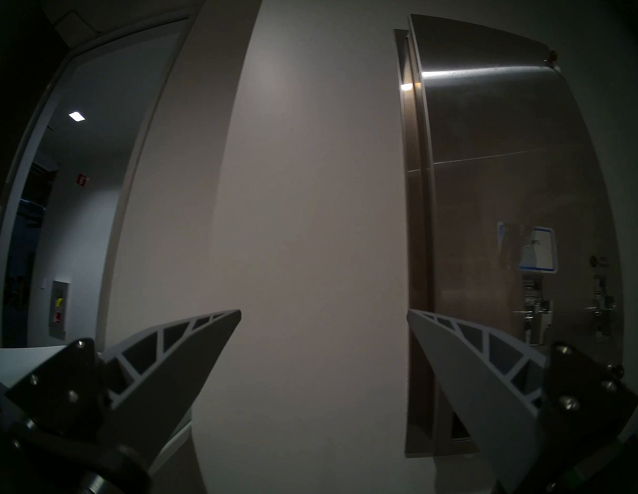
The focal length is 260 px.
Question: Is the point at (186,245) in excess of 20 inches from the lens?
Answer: Yes

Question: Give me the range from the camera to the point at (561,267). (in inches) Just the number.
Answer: 10.6

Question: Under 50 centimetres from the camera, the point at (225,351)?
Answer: Yes

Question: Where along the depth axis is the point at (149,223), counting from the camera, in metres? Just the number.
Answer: 0.671

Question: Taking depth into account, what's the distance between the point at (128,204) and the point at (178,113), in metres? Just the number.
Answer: 0.327

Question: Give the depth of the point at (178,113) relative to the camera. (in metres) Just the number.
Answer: 0.748

